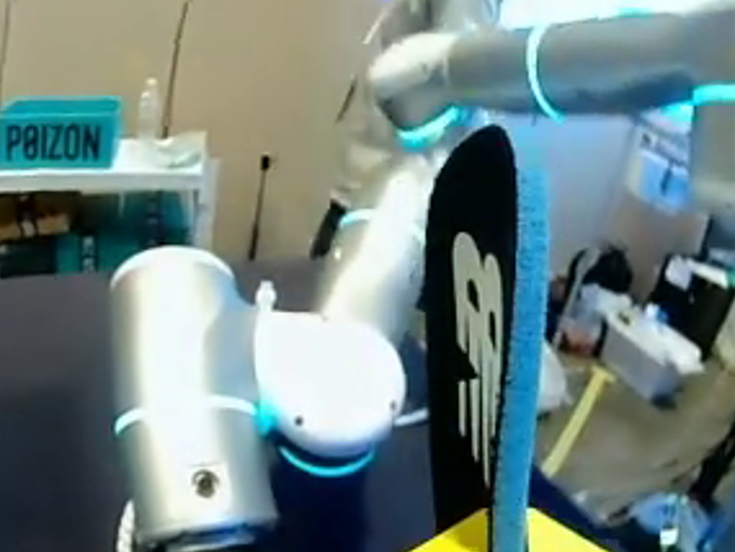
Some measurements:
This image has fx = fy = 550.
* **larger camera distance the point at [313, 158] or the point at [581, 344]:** The point at [581, 344].
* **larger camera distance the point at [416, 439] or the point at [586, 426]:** The point at [586, 426].
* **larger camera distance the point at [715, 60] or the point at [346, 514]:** The point at [346, 514].
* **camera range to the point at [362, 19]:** 1.91 meters.
